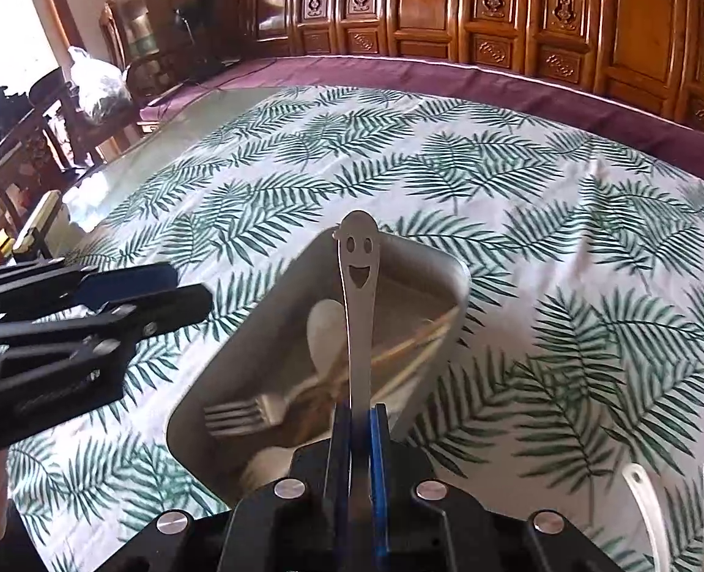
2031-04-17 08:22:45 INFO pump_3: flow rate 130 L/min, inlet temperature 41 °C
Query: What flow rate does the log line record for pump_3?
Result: The log line records a flow rate of 130 L/min.
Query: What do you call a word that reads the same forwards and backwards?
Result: A palindrome
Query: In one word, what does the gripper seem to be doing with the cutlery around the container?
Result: Sorting
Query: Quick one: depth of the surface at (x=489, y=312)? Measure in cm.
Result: 28.0cm
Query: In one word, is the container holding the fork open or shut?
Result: Open
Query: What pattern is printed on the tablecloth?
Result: It has green palm or fern leaves on a white background.
